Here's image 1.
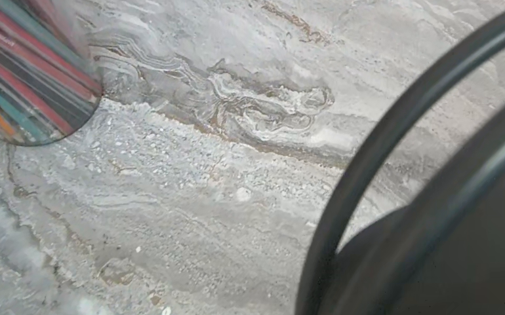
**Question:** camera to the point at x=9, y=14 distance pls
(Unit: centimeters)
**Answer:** 25.2 centimeters

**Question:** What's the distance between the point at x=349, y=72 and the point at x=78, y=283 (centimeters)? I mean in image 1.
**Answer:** 24.9 centimeters

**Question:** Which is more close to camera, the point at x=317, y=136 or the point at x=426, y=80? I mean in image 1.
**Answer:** The point at x=426, y=80

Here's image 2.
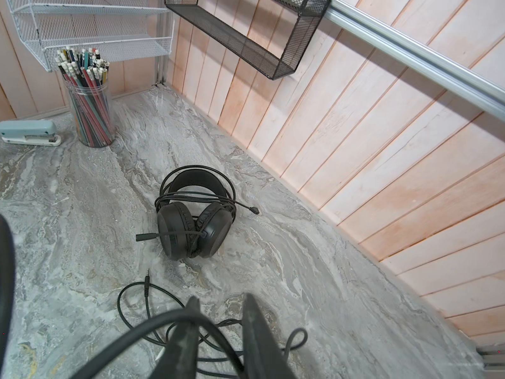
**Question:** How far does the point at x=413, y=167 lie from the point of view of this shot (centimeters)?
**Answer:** 52.1 centimeters

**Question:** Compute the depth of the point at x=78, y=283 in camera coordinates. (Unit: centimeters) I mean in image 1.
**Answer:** 30.8 centimeters

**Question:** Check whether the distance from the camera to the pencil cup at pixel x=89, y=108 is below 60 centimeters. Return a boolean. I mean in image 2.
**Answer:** True

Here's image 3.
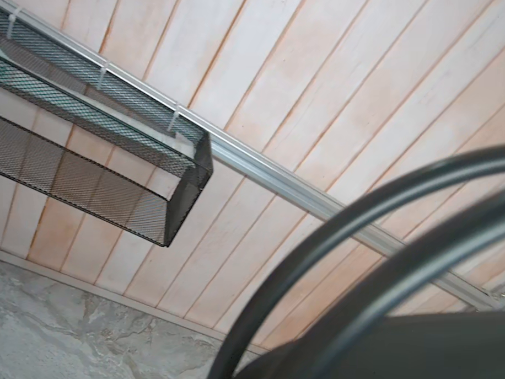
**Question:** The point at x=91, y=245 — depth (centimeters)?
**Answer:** 67.1 centimeters

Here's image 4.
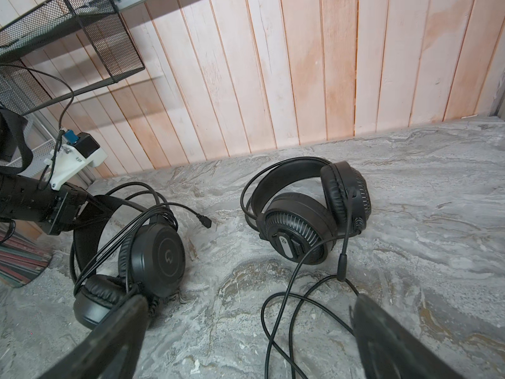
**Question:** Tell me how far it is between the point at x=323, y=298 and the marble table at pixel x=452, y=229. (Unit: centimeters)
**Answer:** 20.0 centimeters

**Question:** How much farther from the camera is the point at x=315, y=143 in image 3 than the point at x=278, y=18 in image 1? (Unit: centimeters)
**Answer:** 25.0 centimeters

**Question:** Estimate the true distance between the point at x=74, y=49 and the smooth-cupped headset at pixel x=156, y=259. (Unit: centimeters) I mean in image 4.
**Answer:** 58.6 centimeters

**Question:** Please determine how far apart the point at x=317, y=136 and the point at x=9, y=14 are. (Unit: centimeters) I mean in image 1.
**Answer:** 21.6 centimeters

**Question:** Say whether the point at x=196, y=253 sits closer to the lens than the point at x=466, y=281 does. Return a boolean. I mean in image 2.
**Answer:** True

